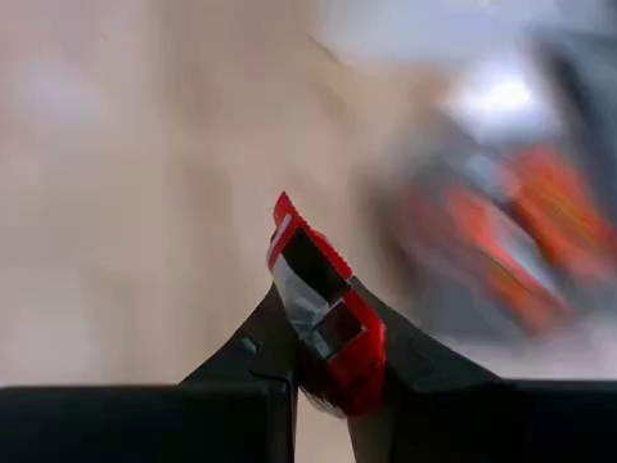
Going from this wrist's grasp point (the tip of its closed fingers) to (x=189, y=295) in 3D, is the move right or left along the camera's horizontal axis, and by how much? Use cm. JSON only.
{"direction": "left", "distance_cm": 7.0}

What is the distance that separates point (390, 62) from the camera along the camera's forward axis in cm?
33.8

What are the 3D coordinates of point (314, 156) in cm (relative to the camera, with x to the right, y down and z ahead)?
(0.3, -5.1, 28.6)

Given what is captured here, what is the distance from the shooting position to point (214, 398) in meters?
0.03

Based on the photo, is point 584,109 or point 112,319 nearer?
point 112,319

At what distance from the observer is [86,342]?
203 mm

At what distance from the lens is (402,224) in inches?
11.39

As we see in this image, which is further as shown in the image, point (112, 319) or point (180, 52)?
point (180, 52)

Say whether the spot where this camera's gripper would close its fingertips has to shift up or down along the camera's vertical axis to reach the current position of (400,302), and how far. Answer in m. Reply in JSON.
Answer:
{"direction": "down", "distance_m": 0.028}

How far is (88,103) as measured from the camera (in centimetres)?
23.9

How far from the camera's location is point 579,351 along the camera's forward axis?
321 mm

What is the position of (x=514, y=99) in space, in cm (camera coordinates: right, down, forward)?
(18.2, -11.7, 38.1)

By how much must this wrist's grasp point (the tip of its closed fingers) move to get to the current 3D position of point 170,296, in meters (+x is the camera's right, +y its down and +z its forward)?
(-0.079, 0.018, 0.115)

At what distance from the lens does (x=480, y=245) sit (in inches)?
11.55

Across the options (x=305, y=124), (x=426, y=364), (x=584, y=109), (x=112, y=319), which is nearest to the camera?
(x=426, y=364)

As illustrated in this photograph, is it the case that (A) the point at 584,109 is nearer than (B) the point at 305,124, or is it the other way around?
(B) the point at 305,124

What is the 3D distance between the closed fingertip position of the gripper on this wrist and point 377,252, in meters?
0.17

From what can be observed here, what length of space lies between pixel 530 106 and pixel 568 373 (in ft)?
0.75

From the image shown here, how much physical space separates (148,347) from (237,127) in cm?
14.5

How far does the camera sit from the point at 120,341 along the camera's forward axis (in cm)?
20.9

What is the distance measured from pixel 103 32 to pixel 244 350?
10.46 inches

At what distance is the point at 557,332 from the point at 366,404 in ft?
0.99

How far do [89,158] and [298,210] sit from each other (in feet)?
0.42

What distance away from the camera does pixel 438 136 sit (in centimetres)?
33.3

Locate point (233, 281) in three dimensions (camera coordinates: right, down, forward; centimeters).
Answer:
(-4.4, 2.9, 24.0)

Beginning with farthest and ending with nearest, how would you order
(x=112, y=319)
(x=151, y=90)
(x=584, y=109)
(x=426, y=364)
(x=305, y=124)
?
(x=584, y=109) > (x=305, y=124) > (x=151, y=90) > (x=112, y=319) > (x=426, y=364)
